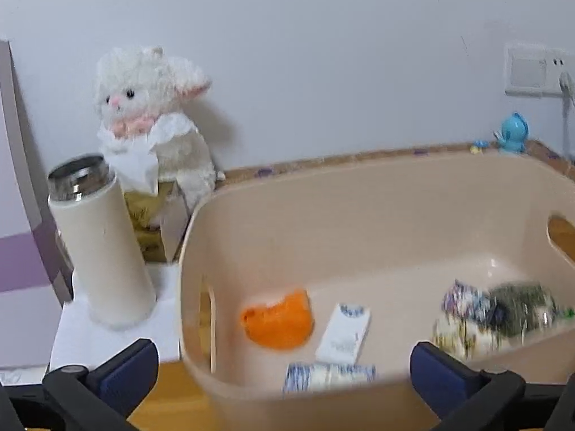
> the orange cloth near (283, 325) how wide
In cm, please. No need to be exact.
I'd put it at 4 centimeters.
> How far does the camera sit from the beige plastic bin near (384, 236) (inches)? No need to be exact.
15 inches from the camera.
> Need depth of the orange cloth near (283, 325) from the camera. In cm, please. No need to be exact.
34 centimeters or so.
